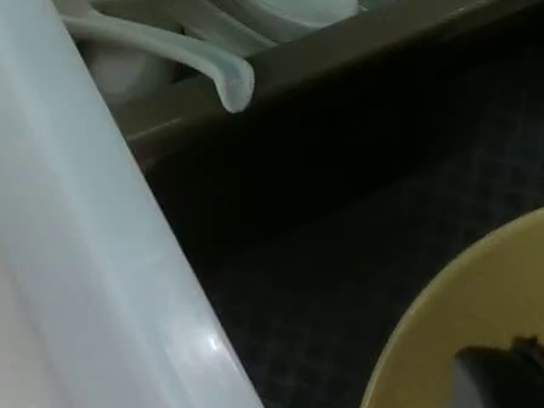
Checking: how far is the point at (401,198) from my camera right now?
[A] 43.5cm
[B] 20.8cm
A
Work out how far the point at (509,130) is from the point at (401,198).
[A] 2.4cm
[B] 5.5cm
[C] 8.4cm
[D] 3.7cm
B
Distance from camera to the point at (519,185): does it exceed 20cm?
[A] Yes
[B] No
A
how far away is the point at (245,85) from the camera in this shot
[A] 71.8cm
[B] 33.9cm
B
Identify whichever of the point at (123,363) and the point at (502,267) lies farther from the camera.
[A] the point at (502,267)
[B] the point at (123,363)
A
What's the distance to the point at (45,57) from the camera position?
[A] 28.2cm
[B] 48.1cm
A
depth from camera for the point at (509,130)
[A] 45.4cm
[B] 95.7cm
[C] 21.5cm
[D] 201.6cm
A
